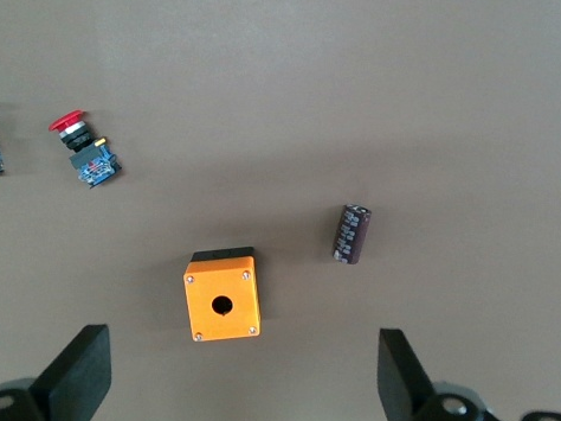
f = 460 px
Can I get the width of the orange box at (219, 278) (cm)? Answer in JSON. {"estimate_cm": 7.2}
From this vantage point, how far off is the orange box at (219, 278) (cm)? Answer in JSON. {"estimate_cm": 47.4}
